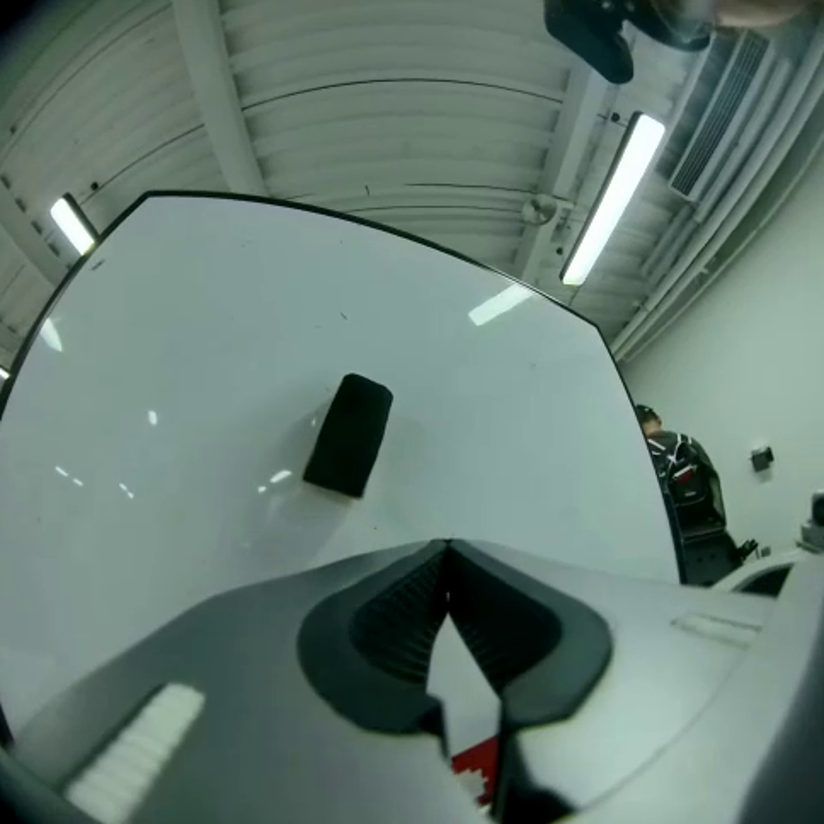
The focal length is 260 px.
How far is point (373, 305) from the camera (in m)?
0.31
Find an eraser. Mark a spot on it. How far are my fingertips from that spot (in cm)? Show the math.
Where the fingertips would meet: at (468, 537), depth ≈ 11.0 cm
Eraser: at (349, 434), depth ≈ 21.1 cm
Ahead = object depth - fingertip depth = 21.1 - 11.0 = 10.1 cm
Right of the fingertips ≈ -9.4 cm
Down from the fingertips ≈ -4.0 cm
Straight-line distance = √(ahead² + right² + down²) = √(10.1² + (-9.4)² + (-4.0)²) = 14.4 cm
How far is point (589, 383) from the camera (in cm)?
53.5
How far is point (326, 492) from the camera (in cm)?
20.3
